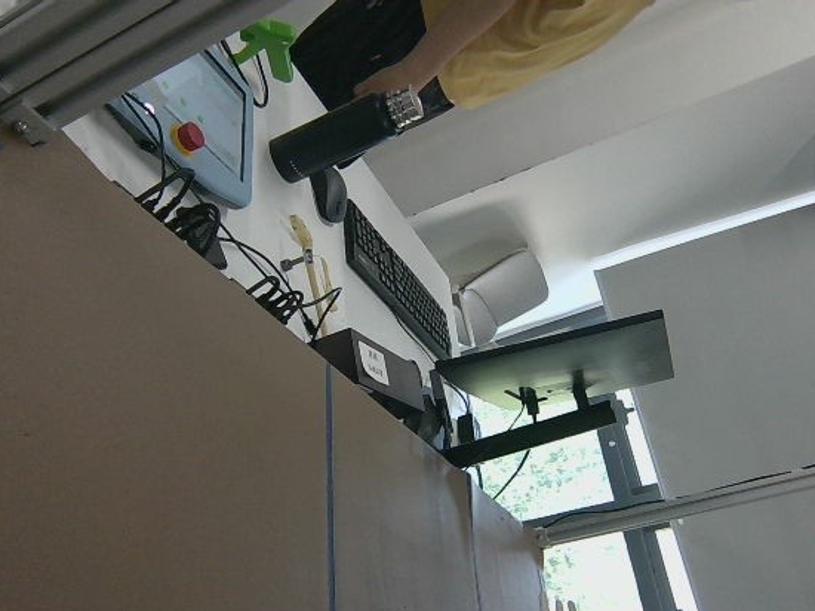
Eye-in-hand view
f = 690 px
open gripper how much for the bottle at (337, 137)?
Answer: 7.2 centimeters
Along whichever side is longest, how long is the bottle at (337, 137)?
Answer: 22.9 centimeters
